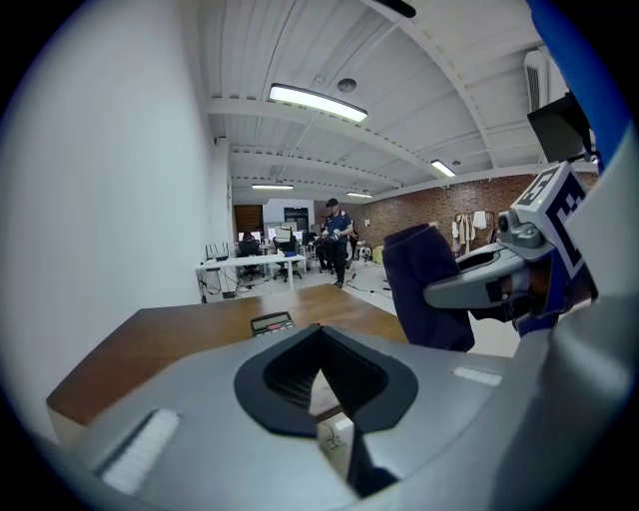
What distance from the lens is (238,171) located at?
3.287 m

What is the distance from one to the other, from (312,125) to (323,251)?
2.558 m

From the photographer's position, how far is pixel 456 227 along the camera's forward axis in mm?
2923

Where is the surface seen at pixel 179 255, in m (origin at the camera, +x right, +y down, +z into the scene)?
(-1.139, 0.005, 0.979)

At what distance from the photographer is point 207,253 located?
67.24 inches

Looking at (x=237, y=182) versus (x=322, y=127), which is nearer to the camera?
(x=322, y=127)

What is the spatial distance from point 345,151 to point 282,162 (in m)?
1.384

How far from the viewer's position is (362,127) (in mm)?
1999

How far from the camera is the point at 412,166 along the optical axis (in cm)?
316.0

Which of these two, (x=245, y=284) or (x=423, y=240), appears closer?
(x=423, y=240)

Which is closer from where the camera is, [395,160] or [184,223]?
[184,223]

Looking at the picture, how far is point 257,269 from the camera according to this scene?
3.974 m

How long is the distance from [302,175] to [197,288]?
3.805m

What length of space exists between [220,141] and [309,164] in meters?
1.911

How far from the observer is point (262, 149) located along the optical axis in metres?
2.520

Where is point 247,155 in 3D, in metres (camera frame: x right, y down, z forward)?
(-1.439, -2.022, 2.569)

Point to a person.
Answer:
[338,239]

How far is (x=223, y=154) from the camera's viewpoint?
196.1 cm
